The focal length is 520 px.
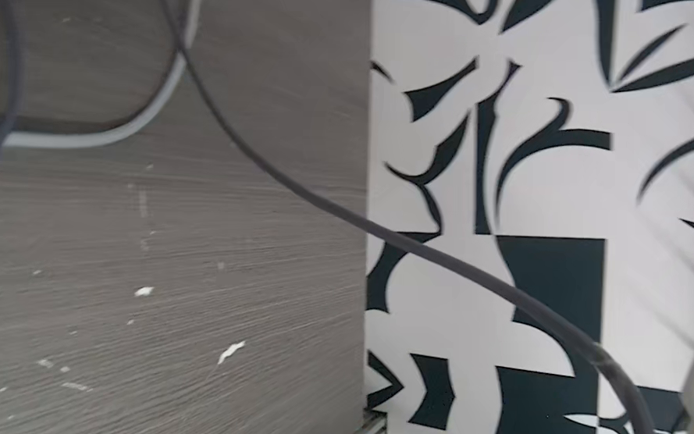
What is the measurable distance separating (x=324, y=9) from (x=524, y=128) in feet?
0.959

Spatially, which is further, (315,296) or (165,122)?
(315,296)

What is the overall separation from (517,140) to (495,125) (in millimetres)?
36

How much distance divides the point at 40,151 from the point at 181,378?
188mm

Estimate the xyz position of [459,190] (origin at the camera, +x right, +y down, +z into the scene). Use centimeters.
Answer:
(15.6, -3.1, 73.2)

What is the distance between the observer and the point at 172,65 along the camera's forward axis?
0.391m

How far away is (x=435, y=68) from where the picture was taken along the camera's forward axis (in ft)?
2.462

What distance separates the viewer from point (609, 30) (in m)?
0.655

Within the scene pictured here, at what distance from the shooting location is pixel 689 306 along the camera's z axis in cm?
60.7

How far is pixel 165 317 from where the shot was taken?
1.258ft

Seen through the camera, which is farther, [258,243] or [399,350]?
[399,350]

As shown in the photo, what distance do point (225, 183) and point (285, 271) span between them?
0.122 m

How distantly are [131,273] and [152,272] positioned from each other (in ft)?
0.060

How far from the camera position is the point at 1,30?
0.921 feet

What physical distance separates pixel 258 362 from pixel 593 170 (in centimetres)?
46.1

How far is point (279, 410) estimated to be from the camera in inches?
20.62

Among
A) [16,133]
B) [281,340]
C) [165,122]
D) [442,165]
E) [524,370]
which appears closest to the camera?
[16,133]

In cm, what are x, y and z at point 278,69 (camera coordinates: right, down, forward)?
(-6.7, -13.1, 51.9)

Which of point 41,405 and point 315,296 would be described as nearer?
point 41,405

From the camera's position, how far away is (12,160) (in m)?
0.284

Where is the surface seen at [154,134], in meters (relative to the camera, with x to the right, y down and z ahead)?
(-0.137, -0.054, 0.377)

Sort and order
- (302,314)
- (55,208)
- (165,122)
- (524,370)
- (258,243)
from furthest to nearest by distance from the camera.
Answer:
(524,370), (302,314), (258,243), (165,122), (55,208)

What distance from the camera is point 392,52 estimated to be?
2.554ft
